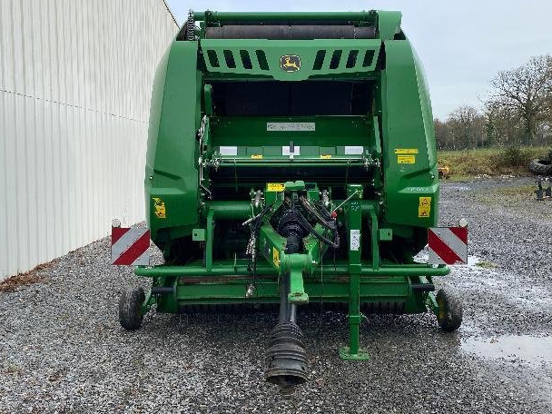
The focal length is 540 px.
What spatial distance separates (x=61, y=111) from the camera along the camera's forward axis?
8628 mm

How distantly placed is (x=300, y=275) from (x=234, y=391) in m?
0.88

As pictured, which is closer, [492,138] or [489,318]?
[489,318]

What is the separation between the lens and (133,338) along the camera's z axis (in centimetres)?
463

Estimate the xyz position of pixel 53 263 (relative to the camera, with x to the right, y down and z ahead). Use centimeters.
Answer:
(-327, 83, 802)

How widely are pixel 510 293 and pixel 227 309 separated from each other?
358 centimetres

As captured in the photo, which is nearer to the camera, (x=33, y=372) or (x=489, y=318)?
(x=33, y=372)

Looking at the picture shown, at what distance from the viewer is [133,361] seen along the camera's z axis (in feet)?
13.4

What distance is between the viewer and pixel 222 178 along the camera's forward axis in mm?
4910

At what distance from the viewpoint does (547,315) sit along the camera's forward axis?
5.34m

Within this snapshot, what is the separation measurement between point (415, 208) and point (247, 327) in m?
1.83

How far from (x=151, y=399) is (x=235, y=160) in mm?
2113

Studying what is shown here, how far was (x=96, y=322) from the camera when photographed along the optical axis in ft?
16.8

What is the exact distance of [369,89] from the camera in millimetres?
5154

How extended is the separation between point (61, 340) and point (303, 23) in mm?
3800

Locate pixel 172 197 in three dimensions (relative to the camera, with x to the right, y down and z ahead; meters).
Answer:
(-0.85, -0.08, 4.43)

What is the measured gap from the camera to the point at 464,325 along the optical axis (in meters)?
5.01

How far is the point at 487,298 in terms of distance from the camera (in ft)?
19.9

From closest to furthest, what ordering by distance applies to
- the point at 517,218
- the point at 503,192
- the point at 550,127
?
1. the point at 517,218
2. the point at 503,192
3. the point at 550,127

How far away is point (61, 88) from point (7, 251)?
3041mm

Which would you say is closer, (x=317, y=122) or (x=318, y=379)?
(x=318, y=379)

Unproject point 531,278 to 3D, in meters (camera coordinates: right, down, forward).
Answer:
(3.37, 0.94, 7.07)

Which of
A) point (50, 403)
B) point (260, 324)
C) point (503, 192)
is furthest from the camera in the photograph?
point (503, 192)
